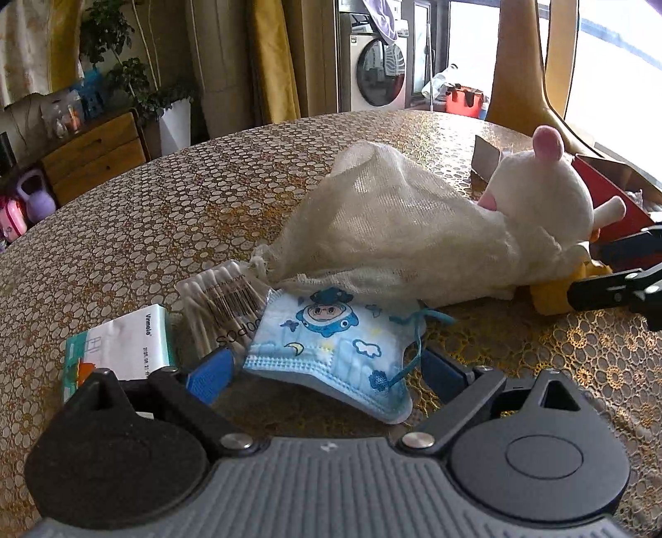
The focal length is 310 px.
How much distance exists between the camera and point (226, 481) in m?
0.045

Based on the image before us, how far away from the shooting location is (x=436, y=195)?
0.186 m

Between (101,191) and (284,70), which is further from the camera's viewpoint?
(284,70)

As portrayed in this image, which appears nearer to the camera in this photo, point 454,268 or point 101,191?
point 454,268

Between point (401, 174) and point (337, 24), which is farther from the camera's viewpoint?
point (337, 24)

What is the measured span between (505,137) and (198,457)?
1.962 ft

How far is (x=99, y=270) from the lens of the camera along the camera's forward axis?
0.233 metres

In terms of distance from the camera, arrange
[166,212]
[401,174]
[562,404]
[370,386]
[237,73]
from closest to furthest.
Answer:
1. [562,404]
2. [370,386]
3. [401,174]
4. [166,212]
5. [237,73]

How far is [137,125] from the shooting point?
1.104 meters

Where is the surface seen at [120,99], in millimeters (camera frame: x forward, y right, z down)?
(1085, -1019, -861)

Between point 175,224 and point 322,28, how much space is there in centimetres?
139.4

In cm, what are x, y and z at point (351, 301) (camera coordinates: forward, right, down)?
(17.1, 1.3, 1.5)

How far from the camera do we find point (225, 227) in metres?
0.264

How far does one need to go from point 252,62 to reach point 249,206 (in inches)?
52.39

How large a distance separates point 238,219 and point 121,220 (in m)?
0.156

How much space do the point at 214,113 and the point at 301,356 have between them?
5.266ft

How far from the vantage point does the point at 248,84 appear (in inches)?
50.62

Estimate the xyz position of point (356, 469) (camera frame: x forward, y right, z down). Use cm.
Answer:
(4.9, 0.5, 3.6)

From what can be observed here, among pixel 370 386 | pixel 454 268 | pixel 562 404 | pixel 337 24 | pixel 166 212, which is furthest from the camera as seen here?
pixel 337 24

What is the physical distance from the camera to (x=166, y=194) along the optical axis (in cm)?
32.4

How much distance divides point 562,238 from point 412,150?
0.257 metres

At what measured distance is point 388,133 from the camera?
0.429m

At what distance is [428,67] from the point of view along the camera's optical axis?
77.32 inches
